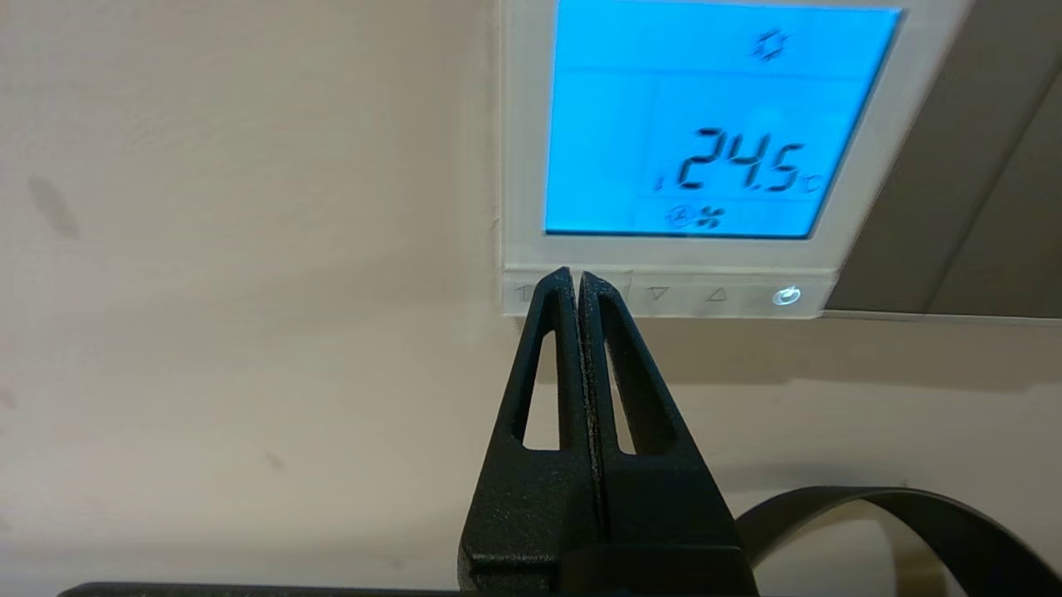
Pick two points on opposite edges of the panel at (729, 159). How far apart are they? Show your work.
True size ≈ 8.5 cm
Endpoints: (502, 159), (894, 159)
Size in pixels = 894 - 502 = 392 px
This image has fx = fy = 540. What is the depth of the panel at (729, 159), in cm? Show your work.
Depth = focal length · true size / size in pixels = 540 · 8.5 / 392 = 11.7 cm
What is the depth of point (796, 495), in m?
0.210
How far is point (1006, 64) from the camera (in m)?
0.108
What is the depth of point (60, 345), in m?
0.167
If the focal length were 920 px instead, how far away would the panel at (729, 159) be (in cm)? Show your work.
Depth = focal length · true size / size in pixels = 920 · 8.5 / 392 = 19.9 cm
